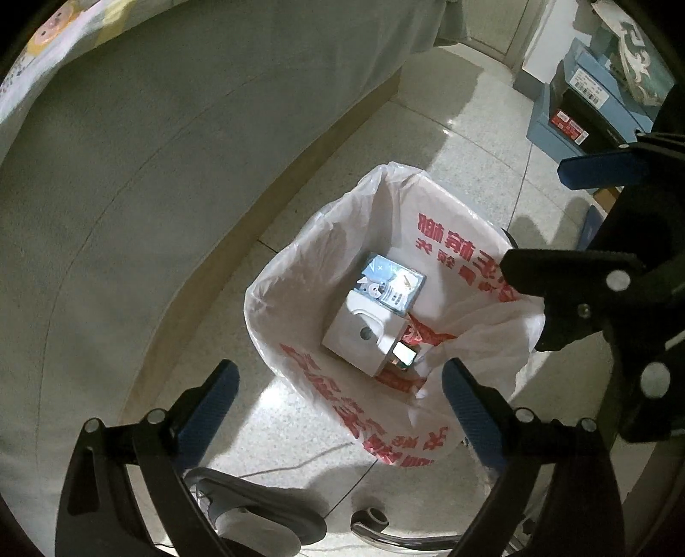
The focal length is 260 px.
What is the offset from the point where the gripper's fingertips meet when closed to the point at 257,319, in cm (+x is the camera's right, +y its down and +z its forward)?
(-6.8, -0.9, 8.1)

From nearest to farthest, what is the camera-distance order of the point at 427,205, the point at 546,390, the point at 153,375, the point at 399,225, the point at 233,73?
the point at 233,73
the point at 427,205
the point at 399,225
the point at 153,375
the point at 546,390

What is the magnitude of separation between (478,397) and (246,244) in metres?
0.432

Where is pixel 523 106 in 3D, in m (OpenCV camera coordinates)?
(0.619, -0.615, 0.557)

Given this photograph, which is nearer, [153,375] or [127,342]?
[127,342]

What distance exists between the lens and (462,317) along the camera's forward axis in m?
0.316

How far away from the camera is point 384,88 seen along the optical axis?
470mm

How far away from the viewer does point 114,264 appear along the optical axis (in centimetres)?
13.5

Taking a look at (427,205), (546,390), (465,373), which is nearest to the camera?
(465,373)

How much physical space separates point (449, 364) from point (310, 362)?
0.603 feet

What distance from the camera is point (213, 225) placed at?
22.7cm

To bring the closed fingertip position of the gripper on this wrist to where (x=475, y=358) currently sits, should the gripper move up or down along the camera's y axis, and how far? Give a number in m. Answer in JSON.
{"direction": "down", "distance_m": 0.033}

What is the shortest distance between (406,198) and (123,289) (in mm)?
280

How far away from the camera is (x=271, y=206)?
16.92 inches

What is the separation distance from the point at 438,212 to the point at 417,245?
80 millimetres

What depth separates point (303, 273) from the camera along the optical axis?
0.247m

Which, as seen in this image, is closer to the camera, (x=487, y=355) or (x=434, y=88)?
(x=487, y=355)

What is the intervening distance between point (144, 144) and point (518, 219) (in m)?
0.623

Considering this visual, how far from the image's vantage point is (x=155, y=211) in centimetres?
15.1

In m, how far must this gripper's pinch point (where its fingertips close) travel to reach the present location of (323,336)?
0.256

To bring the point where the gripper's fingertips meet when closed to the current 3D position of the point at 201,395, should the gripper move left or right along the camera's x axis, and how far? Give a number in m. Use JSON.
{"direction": "left", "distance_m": 0.048}

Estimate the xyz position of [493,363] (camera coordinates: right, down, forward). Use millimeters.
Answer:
(134, 65, 194)

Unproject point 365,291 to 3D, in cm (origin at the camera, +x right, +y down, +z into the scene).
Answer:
(3.6, 0.5, 36.9)

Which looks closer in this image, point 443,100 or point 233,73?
point 233,73

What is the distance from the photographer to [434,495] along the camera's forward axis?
0.352m

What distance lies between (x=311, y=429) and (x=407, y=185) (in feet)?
1.259

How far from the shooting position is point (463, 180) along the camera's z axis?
483 mm
